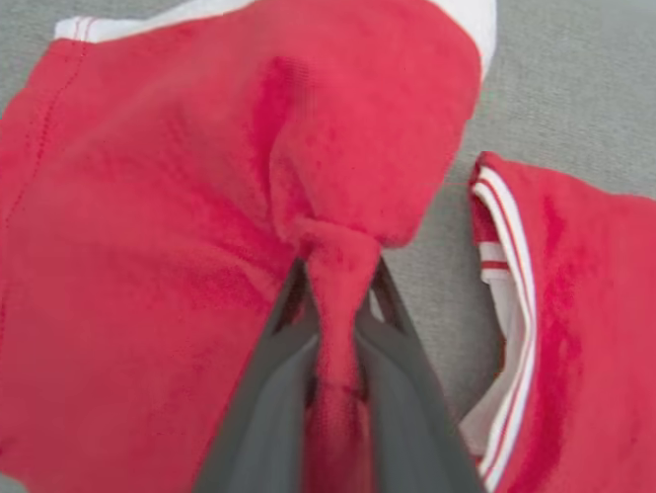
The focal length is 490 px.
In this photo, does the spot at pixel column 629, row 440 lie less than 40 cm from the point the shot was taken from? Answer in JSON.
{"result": true}

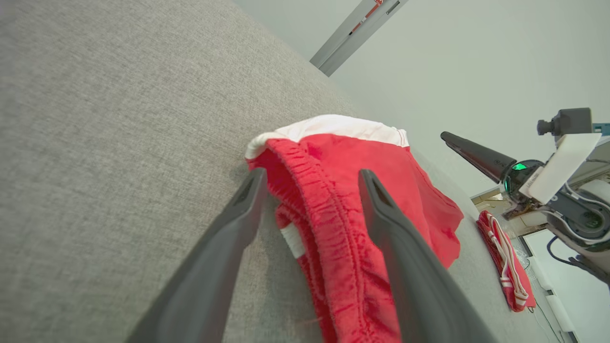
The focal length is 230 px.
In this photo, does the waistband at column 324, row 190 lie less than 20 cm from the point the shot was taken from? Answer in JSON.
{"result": true}

